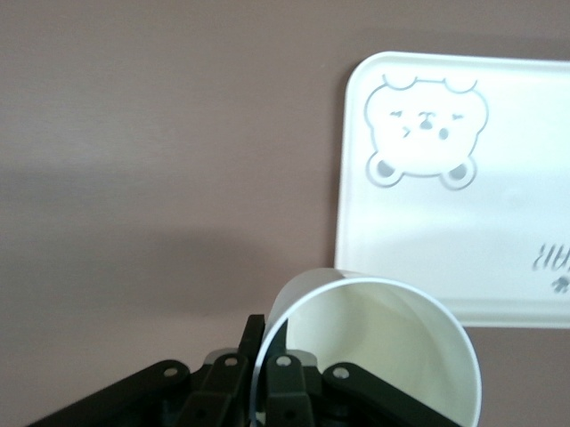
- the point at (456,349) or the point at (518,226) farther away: The point at (518,226)
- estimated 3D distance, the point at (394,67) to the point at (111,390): 10.9 inches
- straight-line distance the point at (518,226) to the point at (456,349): 8.2 inches
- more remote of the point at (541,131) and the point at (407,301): The point at (541,131)
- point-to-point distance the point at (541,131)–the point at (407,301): 8.8 inches
